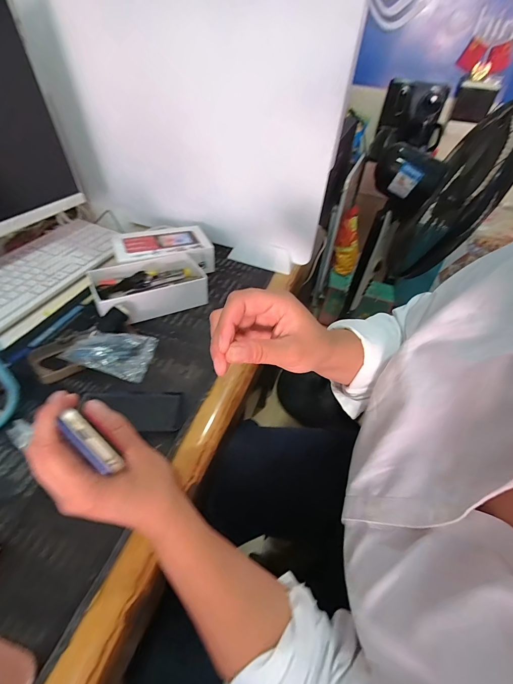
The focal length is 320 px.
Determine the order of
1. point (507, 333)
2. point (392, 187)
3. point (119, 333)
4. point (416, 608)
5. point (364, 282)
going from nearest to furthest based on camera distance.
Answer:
point (416, 608), point (507, 333), point (119, 333), point (392, 187), point (364, 282)

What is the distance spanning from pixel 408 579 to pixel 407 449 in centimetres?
9.5

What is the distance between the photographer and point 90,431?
225 millimetres

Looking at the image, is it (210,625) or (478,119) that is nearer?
(210,625)

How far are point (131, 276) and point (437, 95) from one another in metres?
1.890

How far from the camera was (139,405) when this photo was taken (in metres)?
0.391

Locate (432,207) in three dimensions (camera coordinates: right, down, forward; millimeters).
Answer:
(447, -340, 822)

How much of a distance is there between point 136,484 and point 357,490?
0.669 ft

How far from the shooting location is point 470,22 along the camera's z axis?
1742 millimetres

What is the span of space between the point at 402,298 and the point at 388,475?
1.540 m

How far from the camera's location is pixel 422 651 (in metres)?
0.196

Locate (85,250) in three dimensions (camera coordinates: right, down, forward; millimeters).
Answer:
(-333, -177, 629)

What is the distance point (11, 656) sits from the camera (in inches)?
9.23

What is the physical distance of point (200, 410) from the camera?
0.403 meters

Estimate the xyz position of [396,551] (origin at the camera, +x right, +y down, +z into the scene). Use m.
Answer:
(0.112, 0.167, 0.258)

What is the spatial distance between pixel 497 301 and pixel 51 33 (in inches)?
32.93

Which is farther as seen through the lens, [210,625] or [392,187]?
[392,187]

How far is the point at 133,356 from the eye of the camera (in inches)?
17.38

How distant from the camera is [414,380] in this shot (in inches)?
11.54

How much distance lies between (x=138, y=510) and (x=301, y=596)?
0.551 ft

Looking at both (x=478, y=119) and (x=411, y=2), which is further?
(x=478, y=119)

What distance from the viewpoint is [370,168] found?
1.672 metres

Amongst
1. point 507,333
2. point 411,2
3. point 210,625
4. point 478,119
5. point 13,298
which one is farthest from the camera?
point 478,119
